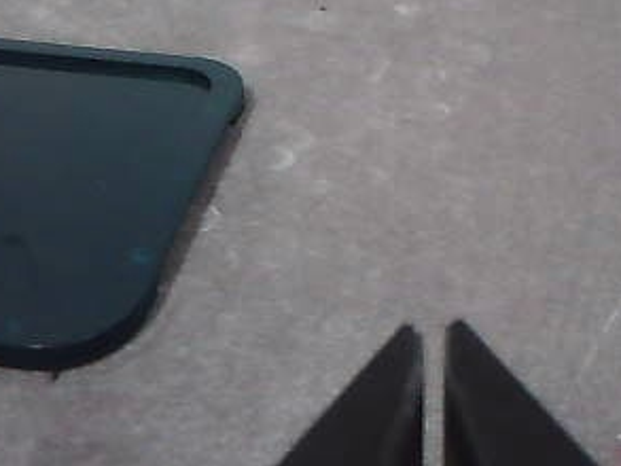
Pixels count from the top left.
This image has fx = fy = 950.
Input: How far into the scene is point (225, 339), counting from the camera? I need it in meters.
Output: 0.287 m
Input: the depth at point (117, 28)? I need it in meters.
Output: 0.431 m
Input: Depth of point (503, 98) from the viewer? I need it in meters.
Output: 0.392 m
